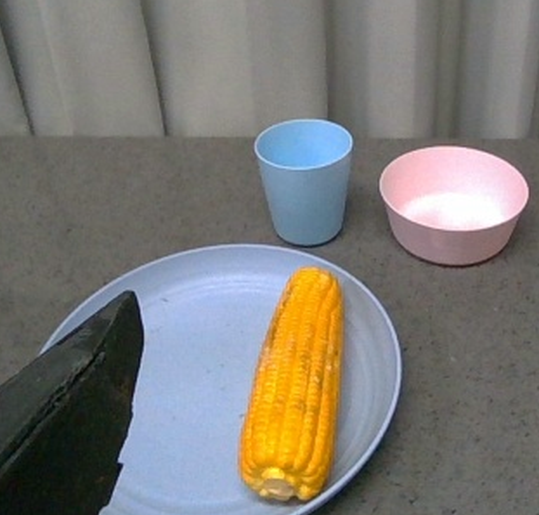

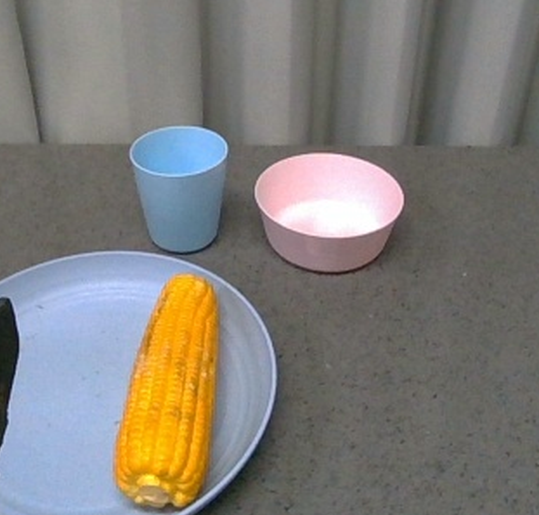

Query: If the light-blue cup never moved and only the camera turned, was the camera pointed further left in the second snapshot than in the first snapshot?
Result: no
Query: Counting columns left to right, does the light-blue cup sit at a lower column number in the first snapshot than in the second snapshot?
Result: no
